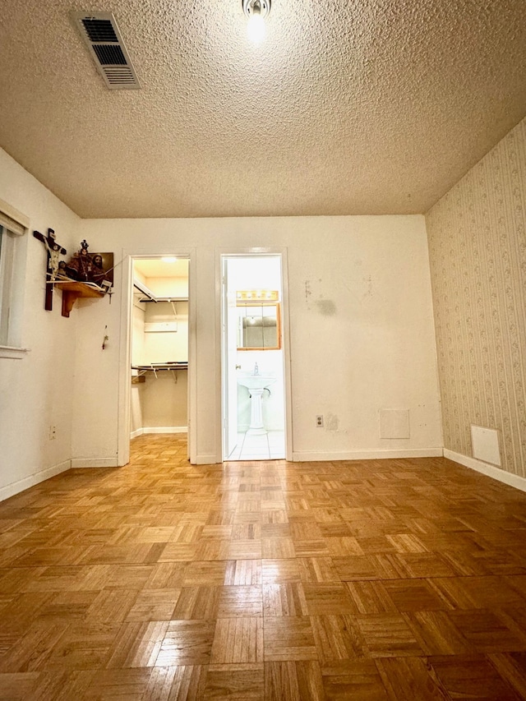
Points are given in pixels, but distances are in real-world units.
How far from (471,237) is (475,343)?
87 cm

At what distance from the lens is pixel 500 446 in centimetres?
232

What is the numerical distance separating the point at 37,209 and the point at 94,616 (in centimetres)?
284

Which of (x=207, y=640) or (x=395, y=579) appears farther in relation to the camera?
(x=395, y=579)

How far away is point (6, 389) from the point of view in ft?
7.27

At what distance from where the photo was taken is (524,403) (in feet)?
6.95

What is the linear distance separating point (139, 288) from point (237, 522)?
3.44m

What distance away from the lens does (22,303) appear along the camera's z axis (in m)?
2.39

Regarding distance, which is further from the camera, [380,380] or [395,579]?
[380,380]

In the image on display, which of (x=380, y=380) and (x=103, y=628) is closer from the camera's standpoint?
(x=103, y=628)

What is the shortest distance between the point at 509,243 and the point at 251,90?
6.51 ft

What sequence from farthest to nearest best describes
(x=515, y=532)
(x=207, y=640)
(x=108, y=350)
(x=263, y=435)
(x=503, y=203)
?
(x=263, y=435)
(x=108, y=350)
(x=503, y=203)
(x=515, y=532)
(x=207, y=640)

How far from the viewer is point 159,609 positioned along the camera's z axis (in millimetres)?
1058

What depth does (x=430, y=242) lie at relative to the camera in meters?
3.20

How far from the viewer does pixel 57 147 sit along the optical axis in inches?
86.8

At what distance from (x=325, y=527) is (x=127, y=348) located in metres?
2.39

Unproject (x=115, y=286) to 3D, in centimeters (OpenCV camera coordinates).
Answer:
(-147, -64, 312)

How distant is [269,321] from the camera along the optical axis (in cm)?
495

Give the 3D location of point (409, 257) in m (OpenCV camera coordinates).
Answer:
(1.52, -0.96, 3.24)

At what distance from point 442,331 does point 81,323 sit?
352cm

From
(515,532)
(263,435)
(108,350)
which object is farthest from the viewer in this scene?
(263,435)

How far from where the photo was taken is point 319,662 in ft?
2.74

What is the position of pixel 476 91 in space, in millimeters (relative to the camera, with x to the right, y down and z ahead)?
(1226, -1488, 1801)
